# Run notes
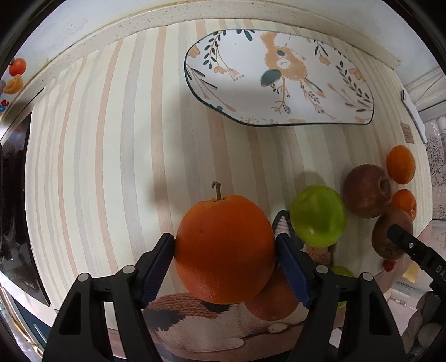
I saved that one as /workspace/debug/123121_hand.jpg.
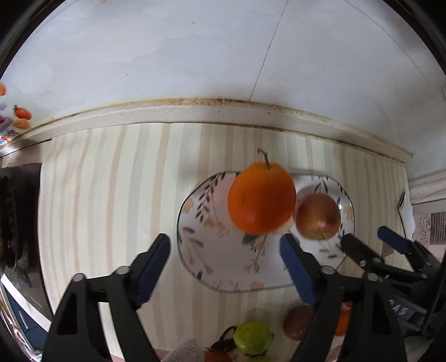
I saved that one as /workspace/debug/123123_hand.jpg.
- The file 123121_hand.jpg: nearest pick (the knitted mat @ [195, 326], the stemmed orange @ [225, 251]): stemmed orange
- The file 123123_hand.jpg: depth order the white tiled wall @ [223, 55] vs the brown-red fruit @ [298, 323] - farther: brown-red fruit
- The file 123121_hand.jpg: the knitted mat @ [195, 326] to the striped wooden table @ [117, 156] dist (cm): 22.2
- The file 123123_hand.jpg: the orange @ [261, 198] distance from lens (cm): 16.0
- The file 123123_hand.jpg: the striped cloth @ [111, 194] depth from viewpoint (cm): 22.6
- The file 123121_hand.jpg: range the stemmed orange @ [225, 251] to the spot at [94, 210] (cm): 16.7
